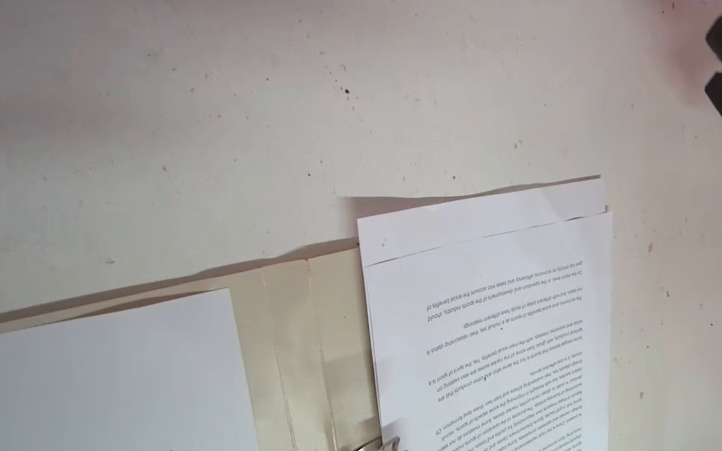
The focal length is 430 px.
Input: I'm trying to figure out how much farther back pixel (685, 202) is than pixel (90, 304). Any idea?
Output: Pixel (685, 202) is 6.6 inches farther back.
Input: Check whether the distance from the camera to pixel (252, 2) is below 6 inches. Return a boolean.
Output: False
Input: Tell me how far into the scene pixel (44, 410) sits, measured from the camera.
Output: Looks like 7.6 inches.
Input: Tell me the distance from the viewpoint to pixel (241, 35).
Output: That's 8.3 inches.
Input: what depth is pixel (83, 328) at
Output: Roughly 7.7 inches from the viewpoint.
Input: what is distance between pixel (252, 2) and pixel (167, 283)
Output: Just about 4.7 inches.
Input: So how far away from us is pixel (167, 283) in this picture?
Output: I'd estimate 8.1 inches.
